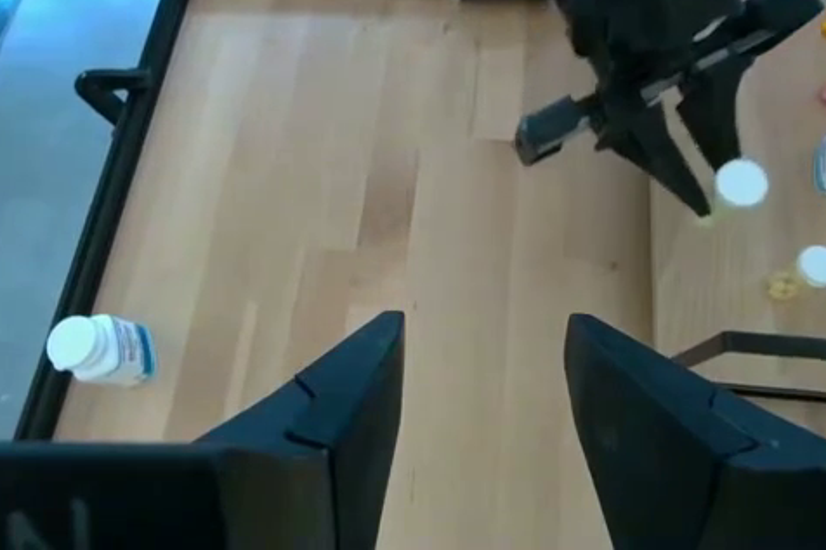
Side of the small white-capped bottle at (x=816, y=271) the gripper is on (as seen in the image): left
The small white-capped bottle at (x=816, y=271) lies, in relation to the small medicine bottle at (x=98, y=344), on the right side of it in the image.
